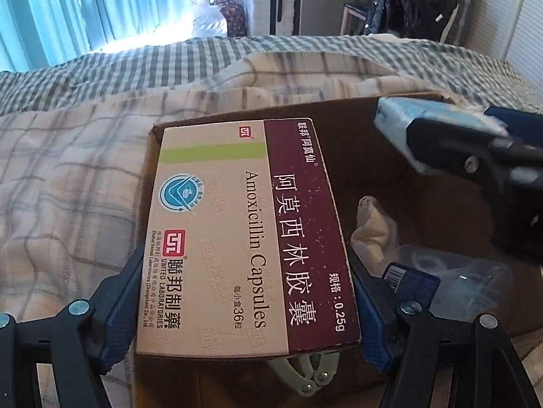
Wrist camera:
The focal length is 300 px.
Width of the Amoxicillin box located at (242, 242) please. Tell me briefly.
Something like 71 millimetres.
